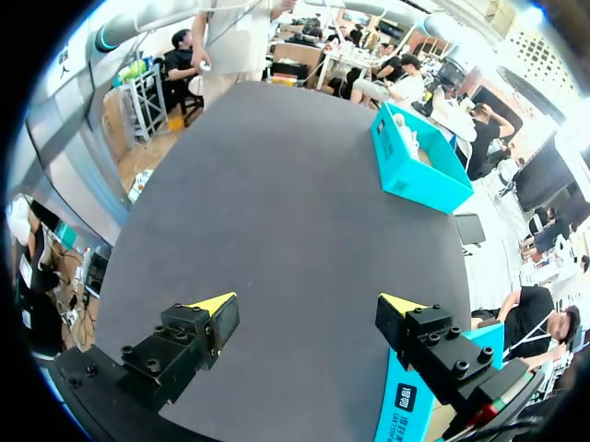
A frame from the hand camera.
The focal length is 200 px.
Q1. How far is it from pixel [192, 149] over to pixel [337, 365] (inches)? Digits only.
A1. 25.0

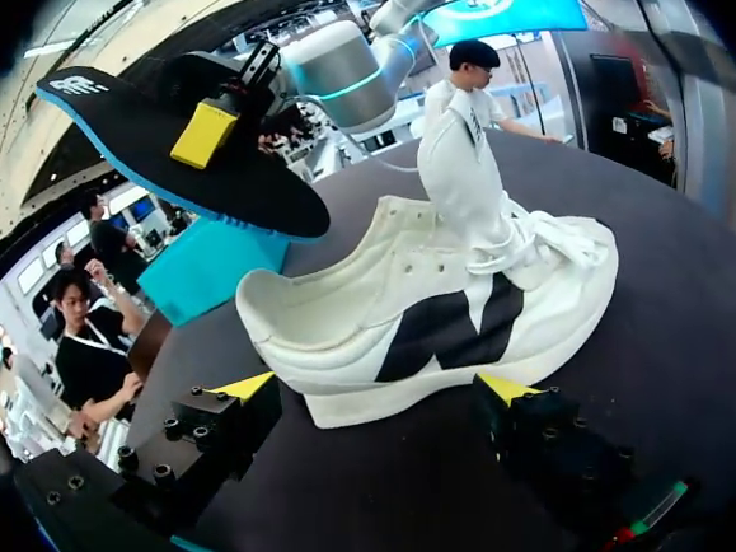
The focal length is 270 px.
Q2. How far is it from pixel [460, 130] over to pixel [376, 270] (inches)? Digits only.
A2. 4.5

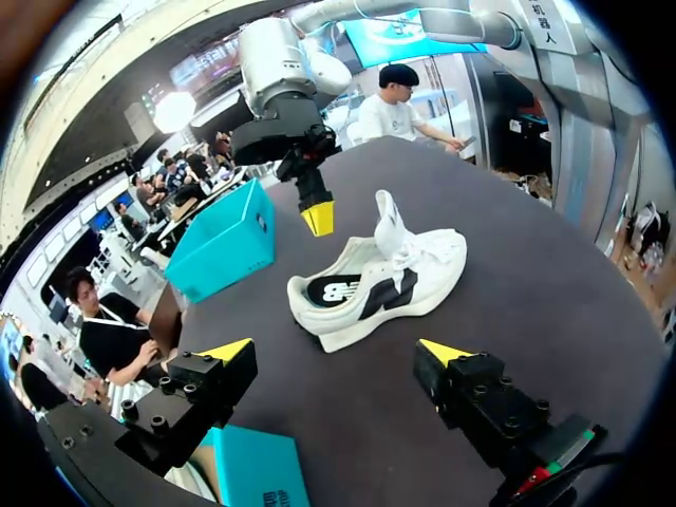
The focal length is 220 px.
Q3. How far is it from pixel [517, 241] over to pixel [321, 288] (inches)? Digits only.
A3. 14.4

